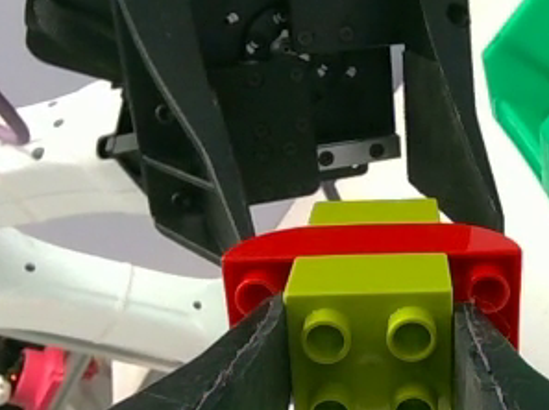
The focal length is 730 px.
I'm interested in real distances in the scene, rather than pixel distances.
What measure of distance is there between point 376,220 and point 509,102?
0.427 meters

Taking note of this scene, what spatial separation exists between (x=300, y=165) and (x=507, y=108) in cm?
33.8

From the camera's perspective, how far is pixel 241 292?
0.155 m

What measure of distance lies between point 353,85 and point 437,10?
0.049 m

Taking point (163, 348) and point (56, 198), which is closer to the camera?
point (56, 198)

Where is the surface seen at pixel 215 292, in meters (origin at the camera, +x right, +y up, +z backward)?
(-0.045, -0.070, -0.594)

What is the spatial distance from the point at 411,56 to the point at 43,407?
57.09 inches

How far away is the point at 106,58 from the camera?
33.0cm

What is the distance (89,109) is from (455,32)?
9.22 inches

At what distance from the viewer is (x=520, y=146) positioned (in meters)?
0.524

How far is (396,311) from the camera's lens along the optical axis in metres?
0.133

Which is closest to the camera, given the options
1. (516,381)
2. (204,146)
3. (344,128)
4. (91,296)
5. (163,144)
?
(516,381)

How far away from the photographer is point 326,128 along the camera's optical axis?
27.5cm

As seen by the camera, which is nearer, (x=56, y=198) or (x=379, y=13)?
(x=379, y=13)

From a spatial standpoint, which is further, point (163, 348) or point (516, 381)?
point (163, 348)

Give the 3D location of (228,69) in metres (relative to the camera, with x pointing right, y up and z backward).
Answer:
(-0.015, 0.046, -0.251)

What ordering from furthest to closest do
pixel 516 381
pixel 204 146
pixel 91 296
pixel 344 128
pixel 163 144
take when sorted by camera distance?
1. pixel 91 296
2. pixel 344 128
3. pixel 163 144
4. pixel 204 146
5. pixel 516 381

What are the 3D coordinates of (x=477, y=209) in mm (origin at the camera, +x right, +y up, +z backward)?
(61, -1, -213)

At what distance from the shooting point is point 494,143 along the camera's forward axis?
621 millimetres

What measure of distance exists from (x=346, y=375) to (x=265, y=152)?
136mm

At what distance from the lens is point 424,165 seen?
25.0 cm

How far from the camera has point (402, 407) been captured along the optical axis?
0.139 metres

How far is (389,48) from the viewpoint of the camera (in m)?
0.267
